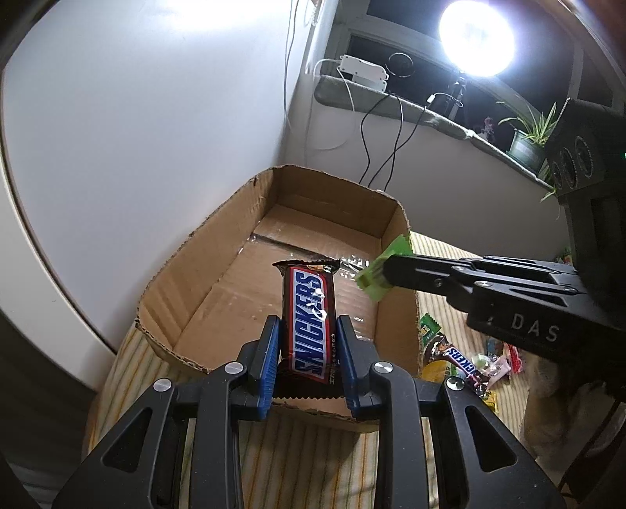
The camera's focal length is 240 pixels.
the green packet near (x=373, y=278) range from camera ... 5.6 inches
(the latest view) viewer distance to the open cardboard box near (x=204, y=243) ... 7.1 inches
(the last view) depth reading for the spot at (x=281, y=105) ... 17.5 inches
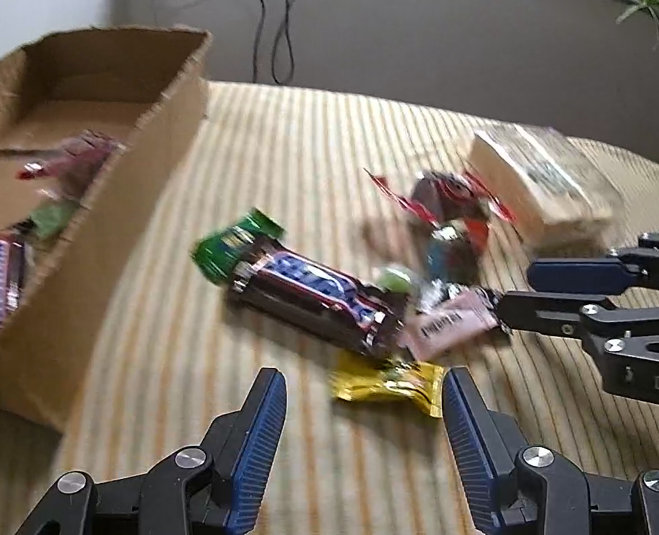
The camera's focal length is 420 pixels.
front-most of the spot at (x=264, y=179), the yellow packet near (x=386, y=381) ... the yellow packet near (x=386, y=381)
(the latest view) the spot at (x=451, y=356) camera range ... 7.2 inches
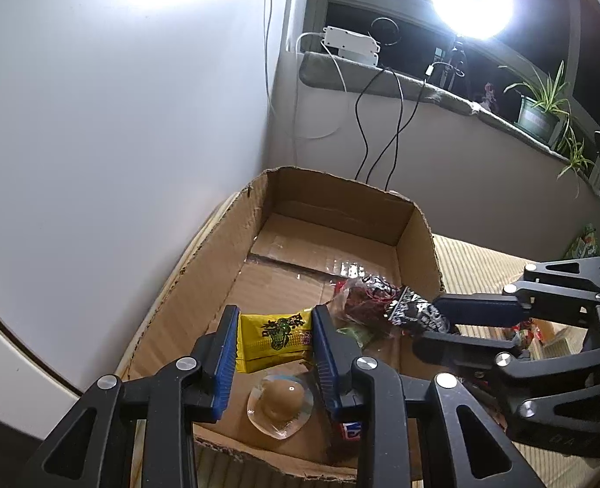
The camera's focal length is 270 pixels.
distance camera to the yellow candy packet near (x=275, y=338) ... 4.2 inches
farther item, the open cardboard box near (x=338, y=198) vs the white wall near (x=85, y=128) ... the open cardboard box
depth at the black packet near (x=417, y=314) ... 5.0 inches
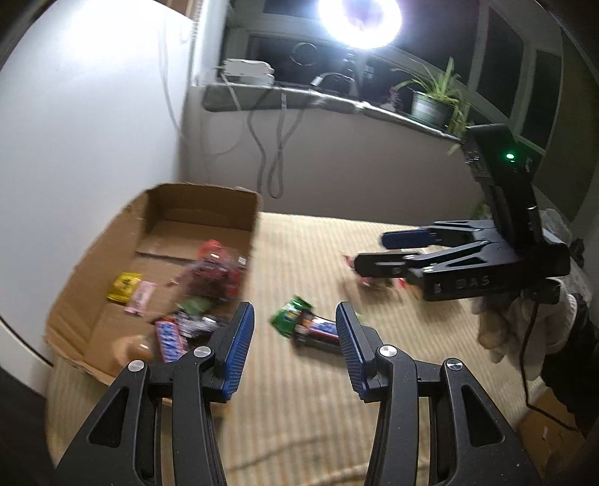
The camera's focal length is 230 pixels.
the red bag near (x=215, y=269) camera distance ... 8.4 inches
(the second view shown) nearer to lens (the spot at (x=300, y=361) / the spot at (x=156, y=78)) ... the spot at (x=300, y=361)
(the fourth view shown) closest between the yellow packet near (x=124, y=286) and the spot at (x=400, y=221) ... the yellow packet near (x=124, y=286)
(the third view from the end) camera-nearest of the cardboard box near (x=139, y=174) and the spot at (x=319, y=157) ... the cardboard box near (x=139, y=174)
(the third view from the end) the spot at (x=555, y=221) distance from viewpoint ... 8.9 inches
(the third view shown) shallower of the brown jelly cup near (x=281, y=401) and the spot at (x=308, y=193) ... the brown jelly cup near (x=281, y=401)
